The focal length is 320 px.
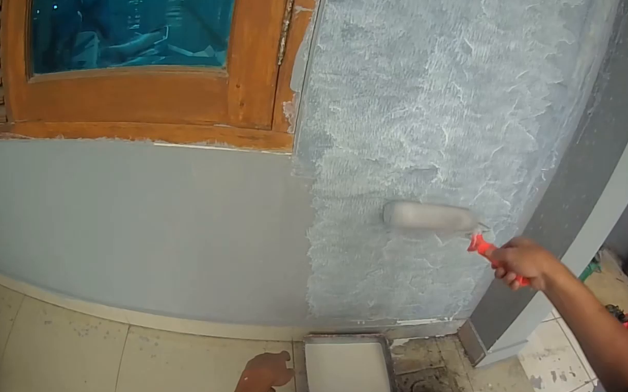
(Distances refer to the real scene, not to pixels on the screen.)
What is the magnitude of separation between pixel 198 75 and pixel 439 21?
44.1 centimetres

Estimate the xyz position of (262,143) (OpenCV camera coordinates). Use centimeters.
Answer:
(-10.3, -10.2, 61.2)

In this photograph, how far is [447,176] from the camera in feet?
2.18

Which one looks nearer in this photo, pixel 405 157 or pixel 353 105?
pixel 353 105

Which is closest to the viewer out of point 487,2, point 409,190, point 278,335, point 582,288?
point 582,288

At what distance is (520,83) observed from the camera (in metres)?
0.53

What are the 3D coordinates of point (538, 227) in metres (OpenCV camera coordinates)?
(0.610, 0.090, 0.711)

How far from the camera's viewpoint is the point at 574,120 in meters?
0.57

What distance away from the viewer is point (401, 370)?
906 millimetres

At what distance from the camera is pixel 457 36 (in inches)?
19.17

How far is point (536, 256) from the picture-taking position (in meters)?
0.36

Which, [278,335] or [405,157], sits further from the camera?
[278,335]

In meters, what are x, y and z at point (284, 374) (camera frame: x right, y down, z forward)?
(-0.070, 0.339, 0.538)

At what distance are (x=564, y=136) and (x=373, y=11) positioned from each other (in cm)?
56.8

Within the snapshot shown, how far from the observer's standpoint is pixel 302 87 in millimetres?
551

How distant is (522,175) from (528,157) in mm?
52

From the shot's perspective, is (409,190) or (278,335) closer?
(409,190)

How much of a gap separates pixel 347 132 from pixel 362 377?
28.51 inches

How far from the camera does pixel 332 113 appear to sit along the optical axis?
0.58 metres

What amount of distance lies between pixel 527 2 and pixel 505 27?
0.255 feet

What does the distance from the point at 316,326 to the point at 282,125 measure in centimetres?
66.3

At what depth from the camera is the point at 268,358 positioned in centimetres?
56.3

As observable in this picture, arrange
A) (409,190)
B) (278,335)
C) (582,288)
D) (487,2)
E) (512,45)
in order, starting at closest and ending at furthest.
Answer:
(582,288)
(487,2)
(512,45)
(409,190)
(278,335)
